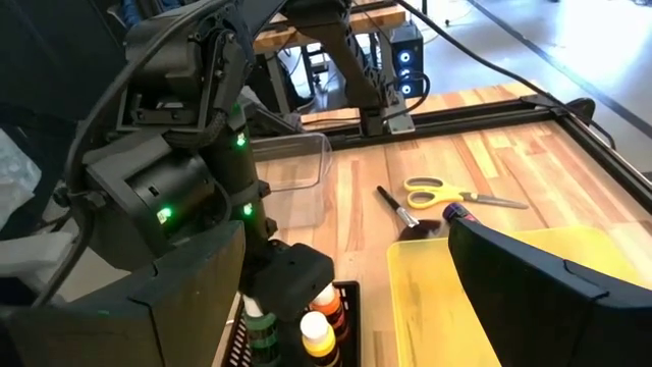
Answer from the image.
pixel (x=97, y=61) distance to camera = 2.833 m.
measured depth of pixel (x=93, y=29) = 2.828 m.
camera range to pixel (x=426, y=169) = 0.632 m.
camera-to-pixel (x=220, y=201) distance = 0.249 m.
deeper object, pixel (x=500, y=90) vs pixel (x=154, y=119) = Pixel (x=500, y=90).
